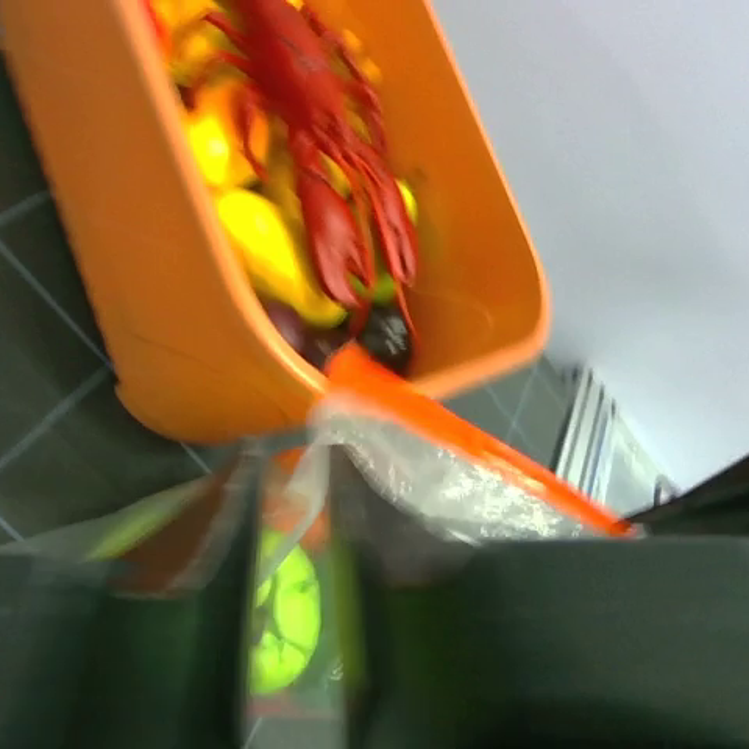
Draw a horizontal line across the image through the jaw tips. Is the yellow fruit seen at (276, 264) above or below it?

above

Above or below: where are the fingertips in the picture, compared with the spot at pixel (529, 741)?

above

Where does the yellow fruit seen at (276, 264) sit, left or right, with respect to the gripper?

left

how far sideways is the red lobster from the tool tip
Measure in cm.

left: 0.7 centimeters

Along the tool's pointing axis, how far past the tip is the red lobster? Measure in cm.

roughly 33.5 centimeters

